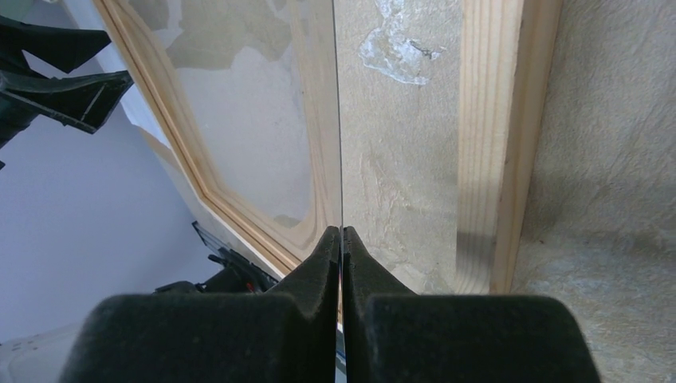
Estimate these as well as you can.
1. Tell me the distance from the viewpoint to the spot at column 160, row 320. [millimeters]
32
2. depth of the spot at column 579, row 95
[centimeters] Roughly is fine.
9
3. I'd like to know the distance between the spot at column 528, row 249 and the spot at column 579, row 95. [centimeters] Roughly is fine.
6
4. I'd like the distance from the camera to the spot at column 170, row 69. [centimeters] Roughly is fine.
34
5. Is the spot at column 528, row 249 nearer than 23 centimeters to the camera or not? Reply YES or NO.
YES
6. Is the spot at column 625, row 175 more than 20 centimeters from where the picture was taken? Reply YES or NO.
NO
